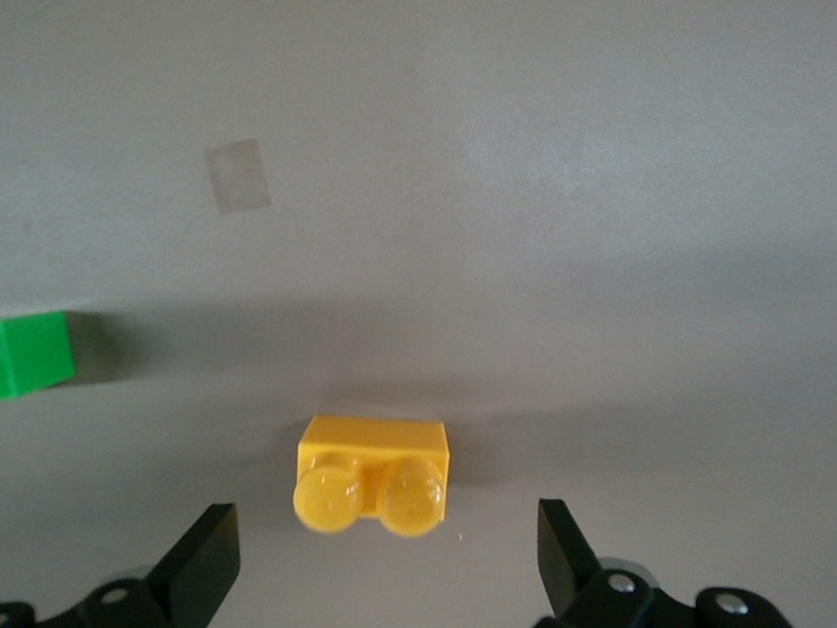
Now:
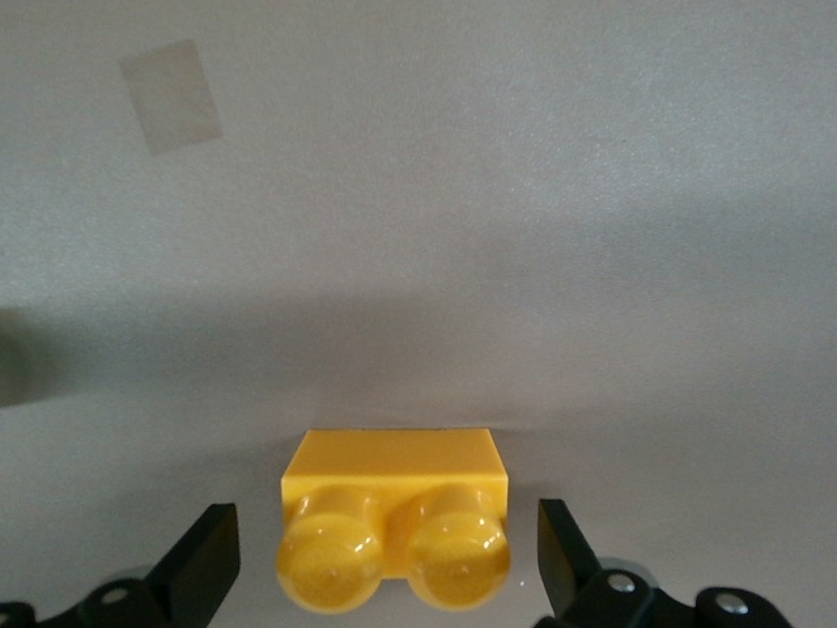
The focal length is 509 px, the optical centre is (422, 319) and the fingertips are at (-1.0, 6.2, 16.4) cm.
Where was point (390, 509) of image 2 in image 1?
[370, 468]
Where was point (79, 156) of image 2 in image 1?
[168, 212]
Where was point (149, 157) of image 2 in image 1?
[218, 215]
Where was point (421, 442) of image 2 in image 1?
[394, 428]
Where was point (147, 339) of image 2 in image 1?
[204, 341]
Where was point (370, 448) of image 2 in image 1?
[358, 429]
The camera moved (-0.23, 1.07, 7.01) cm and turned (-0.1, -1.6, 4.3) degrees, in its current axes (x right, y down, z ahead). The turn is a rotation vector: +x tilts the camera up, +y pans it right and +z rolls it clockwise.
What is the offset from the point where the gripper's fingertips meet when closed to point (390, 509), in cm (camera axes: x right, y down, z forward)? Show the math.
Match in image 1: (370, 468)
Lens distortion: small
Without the rotation = (370, 468) rotated by (0.1, 1.6, -4.3) degrees = (396, 470)
Parallax in y = 470 - 509 = -39 px
Pixels from centre = 470 - 319 = 151 px
Depth = (focal length * move down - pixels from centre * move ahead) / parallax = (509 * 1.07 - 151 * 7.01) / (-39) = (544.63 - 1058.51) / (-39) = -513.88 / (-39) = 13.2 cm
Right of the camera = (x - centre x) * depth / focal length = (390 - 422) * 13.2 / 509 = -0.8 cm
Down from the camera = (y - centre y) * depth / focal length = (509 - 319) * 13.2 / 509 = 4.9 cm
From the fingertips = (right, down, depth) - fingertips = (-0.8, 4.9, 13.2) - (-1.0, 6.2, 16.4) = (0.2, -1.3, -3.2) cm
Between the fingers? maybe
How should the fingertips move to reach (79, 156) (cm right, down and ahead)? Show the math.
Match in image 1: (168, 212)
Lens distortion: small
Without the rotation = (168, 212) rotated by (0.1, 1.6, -4.3) degrees = (178, 231)
Parallax in x = 178 - 79 = 99 px
Pixels from centre = 178 - 422 = -244 px
Depth = (focal length * move right - pixels from centre * move ahead) / parallax = (509 * (-0.23) - (-244) * 7.01) / 99 = (-117.07 - (-1710.44)) / 99 = 1593.37 / 99 = 16.1 cm
Right of the camera ~ -11.0 cm
Down from the camera ~ -5.2 cm
From the fingertips = (right, down, depth) - fingertips = (-11.0, -5.2, 16.1) - (-1.0, 6.2, 16.4) = (-10.0, -11.4, -0.3) cm
Between the fingers? no
